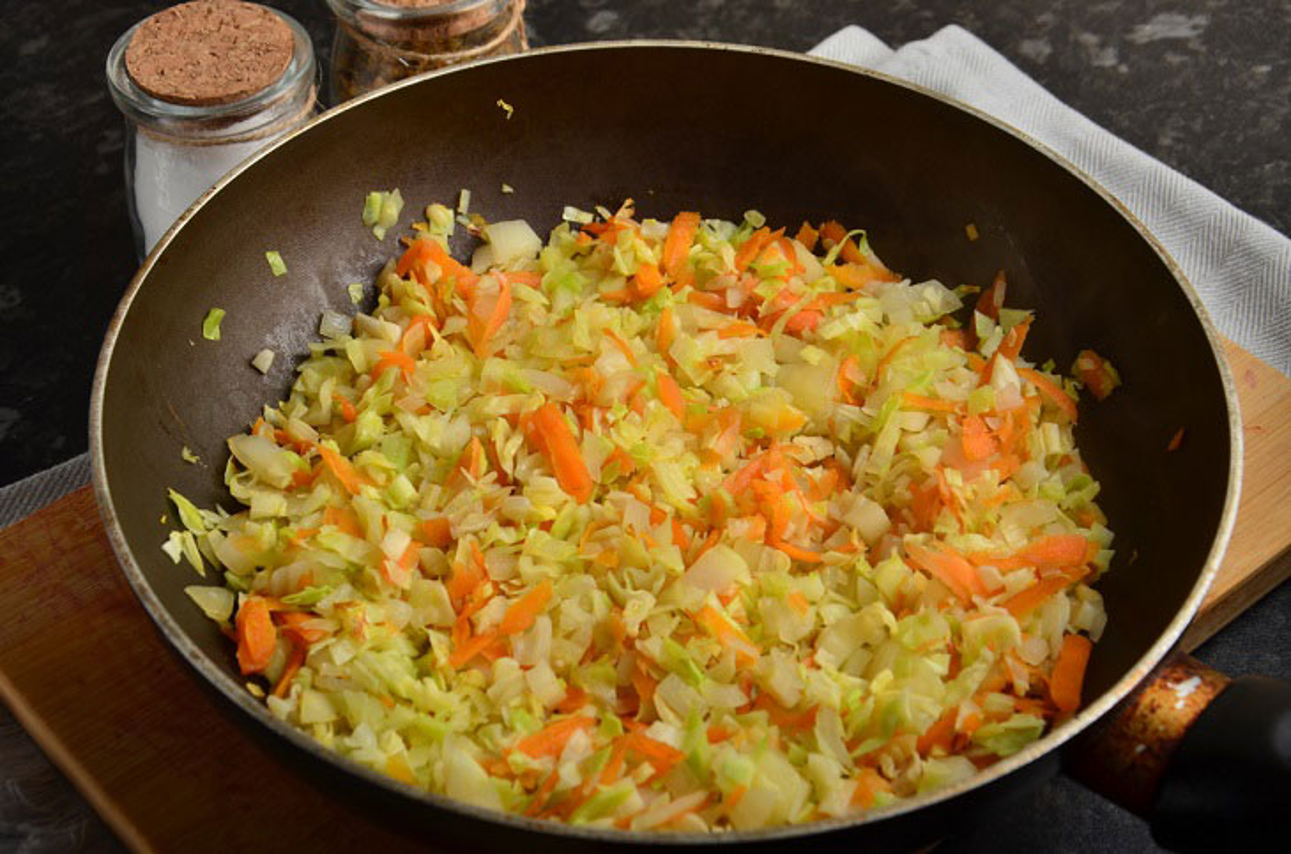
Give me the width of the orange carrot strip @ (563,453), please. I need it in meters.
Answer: About 0.007 m
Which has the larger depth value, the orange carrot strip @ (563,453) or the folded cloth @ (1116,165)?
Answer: The folded cloth
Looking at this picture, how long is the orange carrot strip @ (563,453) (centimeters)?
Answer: About 2.6 cm
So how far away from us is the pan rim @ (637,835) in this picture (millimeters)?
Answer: About 396 mm
